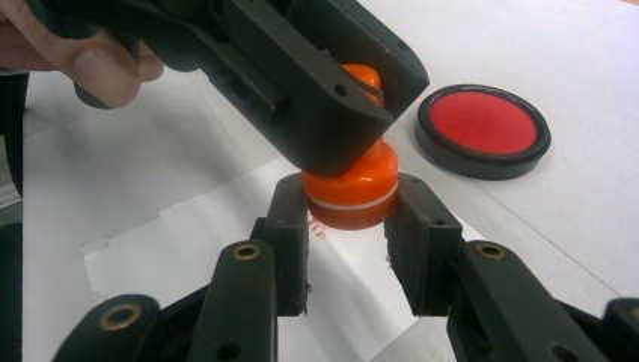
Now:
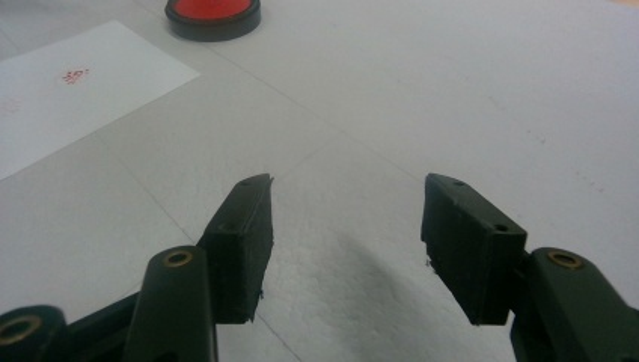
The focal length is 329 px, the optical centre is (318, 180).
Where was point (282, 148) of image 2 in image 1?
out of view
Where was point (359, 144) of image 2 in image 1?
out of view
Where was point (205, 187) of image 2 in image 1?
out of view
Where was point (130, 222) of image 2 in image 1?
out of view
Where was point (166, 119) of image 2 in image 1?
hidden
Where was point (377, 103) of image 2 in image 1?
out of view
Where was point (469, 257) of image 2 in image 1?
on the gripper
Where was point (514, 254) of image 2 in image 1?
on the gripper
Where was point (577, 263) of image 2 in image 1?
on the gripper
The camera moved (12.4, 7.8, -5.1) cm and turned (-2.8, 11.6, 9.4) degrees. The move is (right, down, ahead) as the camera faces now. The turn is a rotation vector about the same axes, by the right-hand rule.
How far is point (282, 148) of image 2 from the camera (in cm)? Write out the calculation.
In image 1: out of view, so can't triangulate
Depth ≈ 16.6 cm
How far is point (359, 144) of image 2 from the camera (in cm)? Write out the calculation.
In image 1: out of view, so can't triangulate
Depth ≈ 16.9 cm
